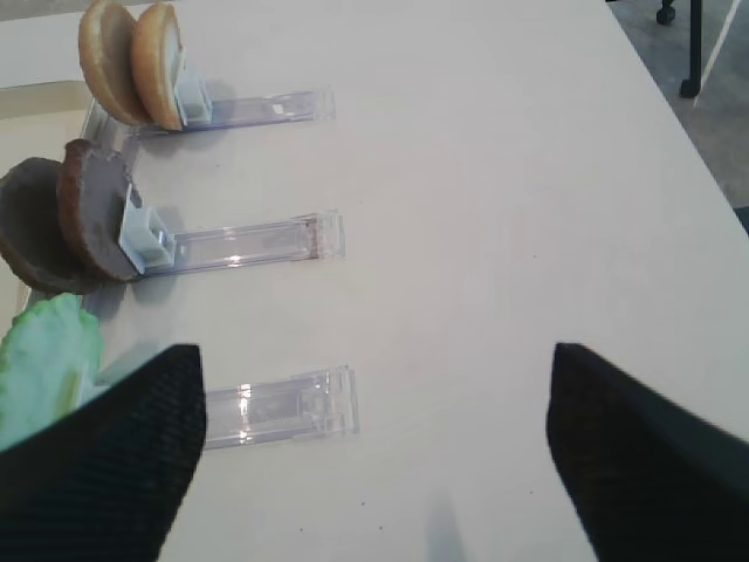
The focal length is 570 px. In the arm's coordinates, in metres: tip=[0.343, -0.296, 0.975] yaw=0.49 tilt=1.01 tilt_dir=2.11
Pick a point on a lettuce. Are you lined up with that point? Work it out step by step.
Lettuce: pixel (47, 364)
Going straight down, the gripper lands at: (409, 551)
Error right in the image ≈ -0.167 m
Error up in the image ≈ 0.071 m
Image right, in the arm's axes = (cos(yaw), sin(yaw)) = (cos(0.49), sin(0.49)) = (0.882, 0.471)
Image up, in the arm's axes = (-sin(yaw), cos(yaw)) = (-0.471, 0.882)
Move = error right × image right + error up × image up = -0.167 × (0.882, 0.471) + 0.071 × (-0.471, 0.882) = (-0.181, -0.016) m
New position = tip + move = (0.343, -0.296) + (-0.181, -0.016) = (0.162, -0.312) m
Length of the move = √((-0.181)² + (-0.016)²) = 0.182 m
Lined up (within 0.02 m)? 0.182 ≥ 0.02, so no
